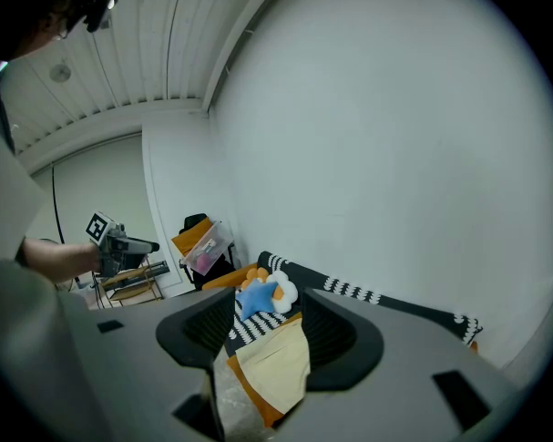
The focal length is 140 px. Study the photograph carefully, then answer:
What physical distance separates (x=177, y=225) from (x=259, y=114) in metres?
1.680

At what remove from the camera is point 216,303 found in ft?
0.264

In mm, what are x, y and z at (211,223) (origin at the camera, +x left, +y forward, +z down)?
(883, 1759, 37)

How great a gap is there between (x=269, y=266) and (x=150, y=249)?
3.431 ft

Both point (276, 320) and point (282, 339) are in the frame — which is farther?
point (276, 320)

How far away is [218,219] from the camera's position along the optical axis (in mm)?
1908

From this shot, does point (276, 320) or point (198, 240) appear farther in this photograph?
point (198, 240)

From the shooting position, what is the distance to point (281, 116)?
0.786m

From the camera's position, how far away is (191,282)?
4.639ft

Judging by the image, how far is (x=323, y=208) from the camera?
2.386 ft

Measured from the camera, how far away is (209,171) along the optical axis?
183.4cm

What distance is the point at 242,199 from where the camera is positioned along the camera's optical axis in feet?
5.089

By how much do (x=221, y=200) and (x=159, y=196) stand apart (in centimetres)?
88.3

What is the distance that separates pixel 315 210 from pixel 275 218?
0.412m

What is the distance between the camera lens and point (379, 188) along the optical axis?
47.7 centimetres

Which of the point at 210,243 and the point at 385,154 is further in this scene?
the point at 210,243

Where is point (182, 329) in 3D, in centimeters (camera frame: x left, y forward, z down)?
(4.6, 4.8, 5.4)

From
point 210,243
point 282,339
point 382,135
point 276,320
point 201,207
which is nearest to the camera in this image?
point 382,135

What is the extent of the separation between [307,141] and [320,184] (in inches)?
10.01

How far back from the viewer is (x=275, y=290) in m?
0.985

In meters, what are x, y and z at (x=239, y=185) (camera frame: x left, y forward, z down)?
(0.439, 1.555, -0.421)

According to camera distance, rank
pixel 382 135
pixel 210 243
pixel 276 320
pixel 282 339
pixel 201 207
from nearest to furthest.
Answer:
pixel 382 135 → pixel 282 339 → pixel 276 320 → pixel 210 243 → pixel 201 207

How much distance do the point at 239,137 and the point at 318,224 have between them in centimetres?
125.0
